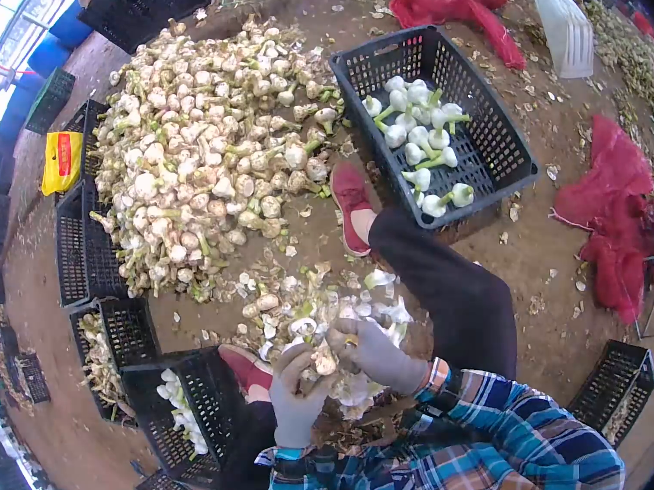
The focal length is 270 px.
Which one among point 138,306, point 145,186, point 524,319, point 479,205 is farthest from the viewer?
point 138,306

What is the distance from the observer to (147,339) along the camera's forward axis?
2.496ft

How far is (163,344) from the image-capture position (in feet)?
2.583

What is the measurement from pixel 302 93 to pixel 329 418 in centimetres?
99.3

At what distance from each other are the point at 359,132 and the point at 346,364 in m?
0.607

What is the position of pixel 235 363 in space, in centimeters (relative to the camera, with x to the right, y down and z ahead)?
(-23.7, 31.4, 62.2)

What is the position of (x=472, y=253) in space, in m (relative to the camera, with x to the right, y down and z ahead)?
(0.392, 0.022, 0.640)

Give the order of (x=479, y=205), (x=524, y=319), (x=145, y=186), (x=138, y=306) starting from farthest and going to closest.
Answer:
(x=138, y=306), (x=524, y=319), (x=145, y=186), (x=479, y=205)

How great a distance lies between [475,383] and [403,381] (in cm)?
10.6

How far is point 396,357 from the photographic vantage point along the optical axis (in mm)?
308

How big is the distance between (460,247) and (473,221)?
0.083 meters

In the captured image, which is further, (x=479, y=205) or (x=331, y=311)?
(x=331, y=311)

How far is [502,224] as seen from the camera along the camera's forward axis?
62.8 centimetres

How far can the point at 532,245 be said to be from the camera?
1.977 feet

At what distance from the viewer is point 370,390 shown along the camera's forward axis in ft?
1.829

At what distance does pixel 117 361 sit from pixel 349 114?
3.445 ft

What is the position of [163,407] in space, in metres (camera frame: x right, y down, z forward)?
(-0.575, 0.582, 0.681)

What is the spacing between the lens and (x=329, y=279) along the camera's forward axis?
0.698 m

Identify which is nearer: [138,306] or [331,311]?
[331,311]

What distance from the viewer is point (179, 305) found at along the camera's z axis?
2.598 ft

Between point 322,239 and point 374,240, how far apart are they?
0.194 meters

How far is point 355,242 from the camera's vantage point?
0.652m
